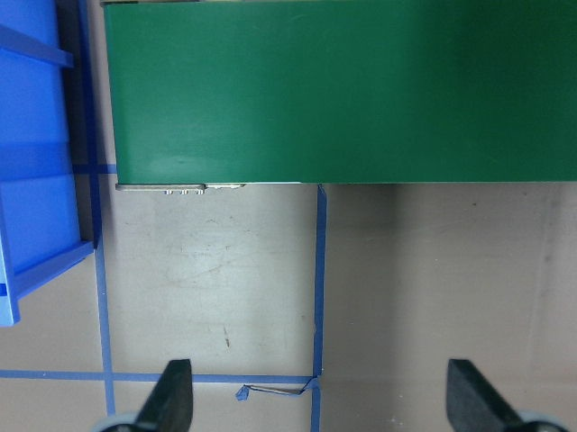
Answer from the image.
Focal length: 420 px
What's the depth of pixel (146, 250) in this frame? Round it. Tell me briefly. The distance between the lens and pixel (146, 250) is 0.45 metres.
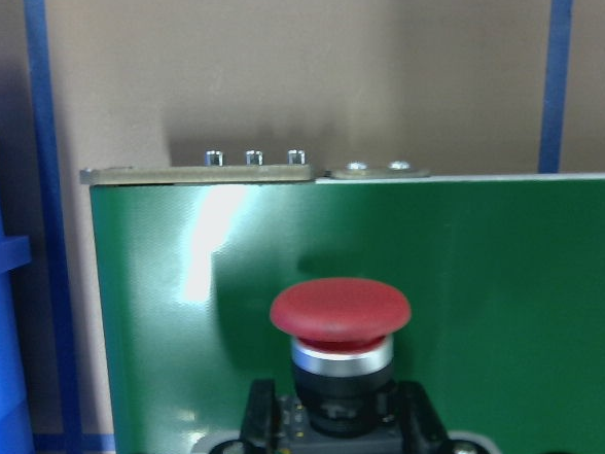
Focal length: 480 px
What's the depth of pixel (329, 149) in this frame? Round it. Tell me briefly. The distance between the lens and pixel (329, 149) is 0.23 metres.
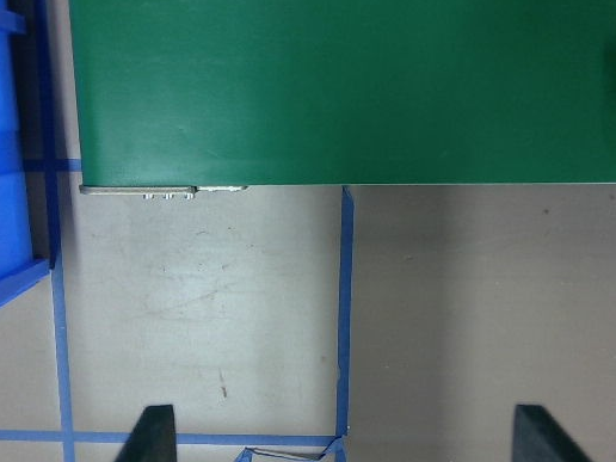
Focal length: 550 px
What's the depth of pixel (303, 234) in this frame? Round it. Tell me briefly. The distance between the lens and pixel (303, 234) is 0.45 metres.
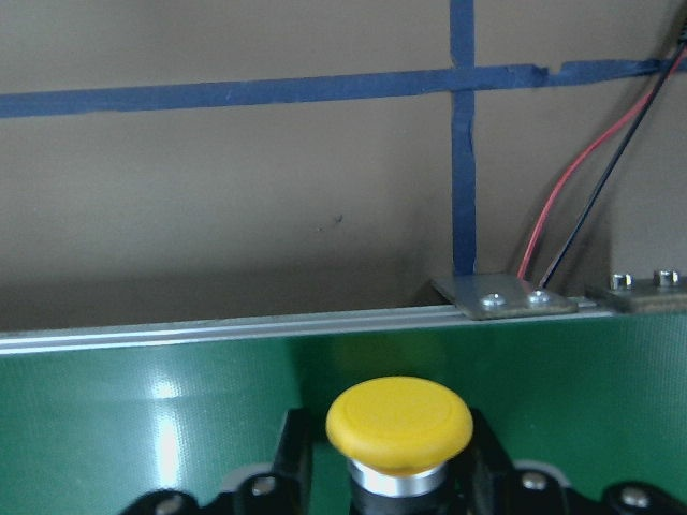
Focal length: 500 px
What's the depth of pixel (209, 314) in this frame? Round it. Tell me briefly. The distance between the lens and pixel (209, 314) is 0.23 metres.
